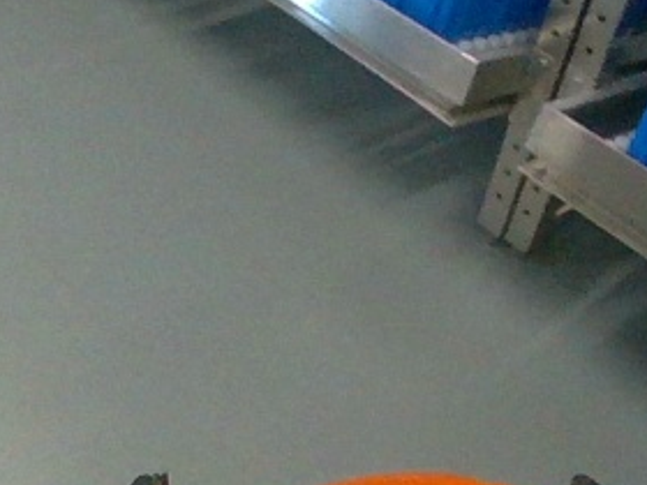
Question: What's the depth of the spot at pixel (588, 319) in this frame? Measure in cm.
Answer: 154.0 cm or so.

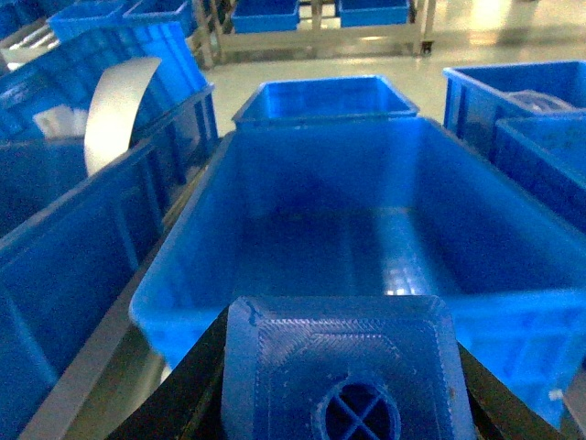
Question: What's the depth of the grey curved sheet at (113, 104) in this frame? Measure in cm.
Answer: 53.1 cm or so.

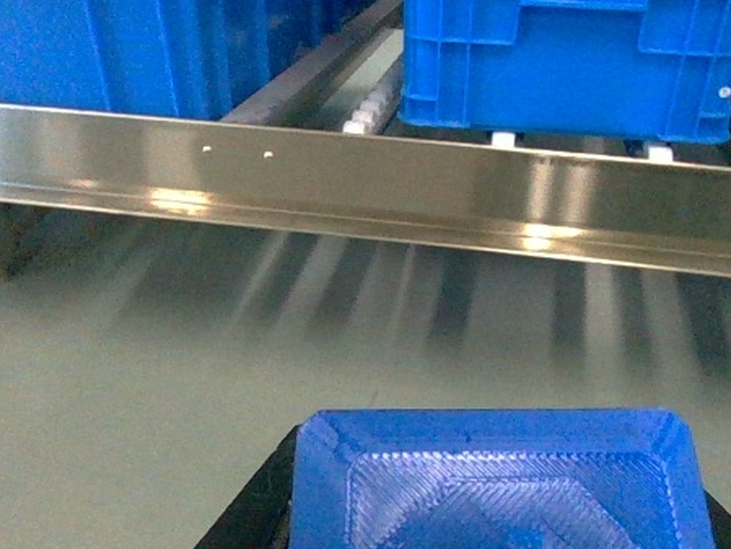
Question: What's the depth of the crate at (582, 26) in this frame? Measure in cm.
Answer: 57.7 cm or so.

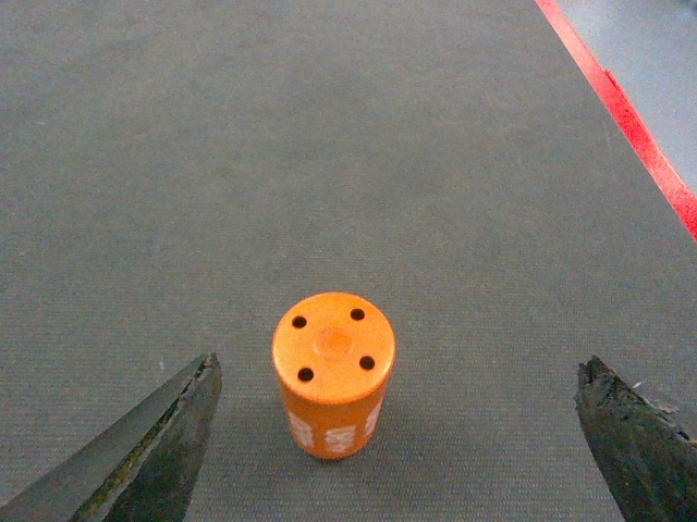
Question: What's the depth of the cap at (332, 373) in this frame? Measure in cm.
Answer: 14.6 cm or so.

